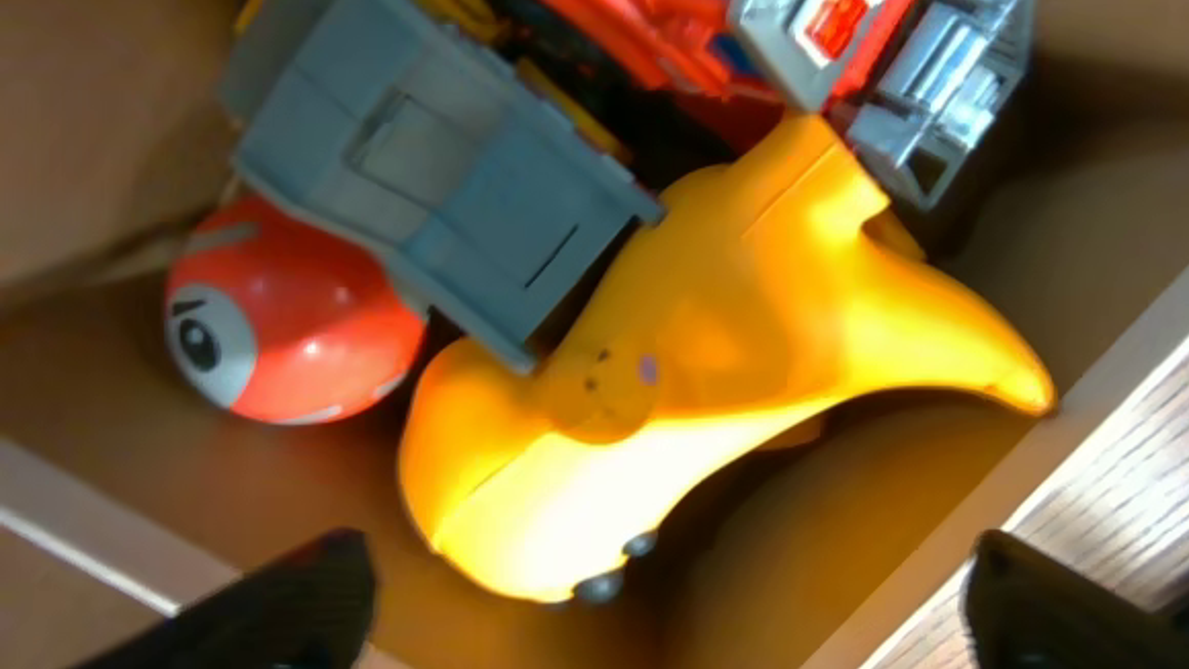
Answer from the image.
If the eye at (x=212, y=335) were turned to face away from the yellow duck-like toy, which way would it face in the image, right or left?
Left
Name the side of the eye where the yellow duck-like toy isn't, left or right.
Left
